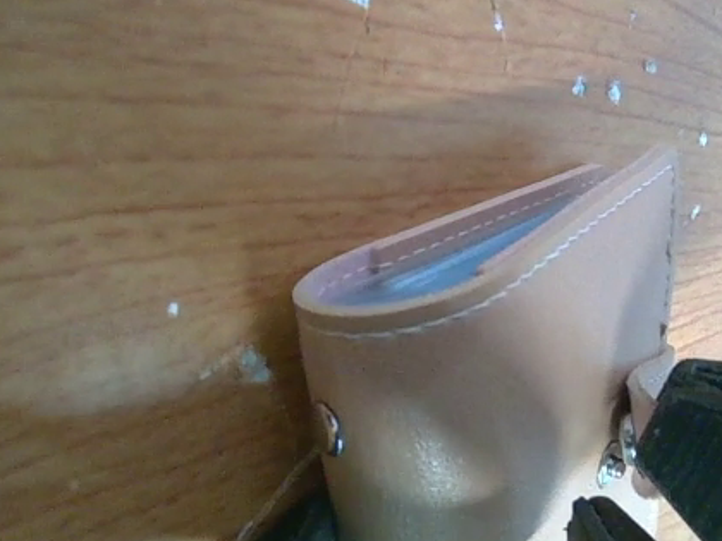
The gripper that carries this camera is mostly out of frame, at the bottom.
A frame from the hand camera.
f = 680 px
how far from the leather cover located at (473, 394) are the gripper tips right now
approximately 1.1 in
